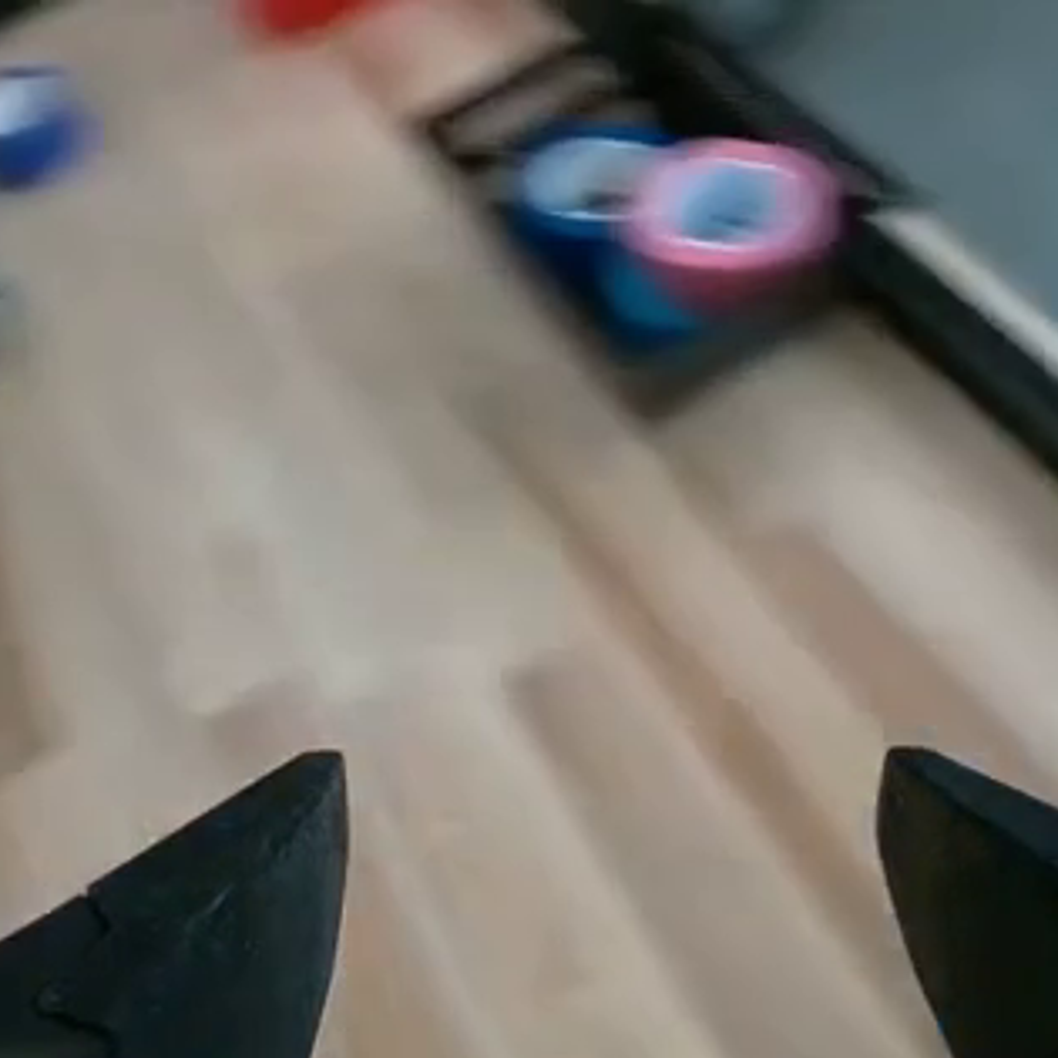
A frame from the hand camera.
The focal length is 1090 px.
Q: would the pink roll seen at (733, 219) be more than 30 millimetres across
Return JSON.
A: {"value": true}
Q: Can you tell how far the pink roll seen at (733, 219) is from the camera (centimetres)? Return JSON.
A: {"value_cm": 36.4}
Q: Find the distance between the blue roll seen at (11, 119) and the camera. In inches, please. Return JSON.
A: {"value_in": 20.3}
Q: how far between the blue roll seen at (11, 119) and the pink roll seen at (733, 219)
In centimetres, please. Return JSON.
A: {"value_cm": 36.5}
